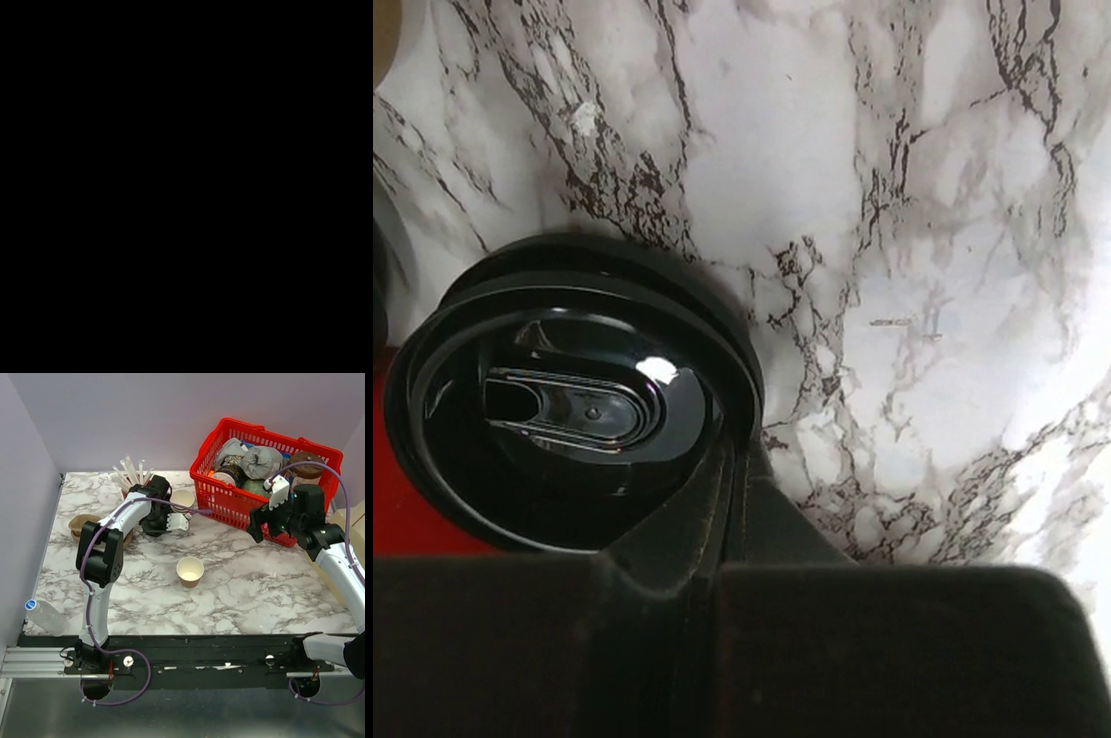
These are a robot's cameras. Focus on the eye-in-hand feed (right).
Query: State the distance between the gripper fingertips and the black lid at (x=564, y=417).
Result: 5.0 cm
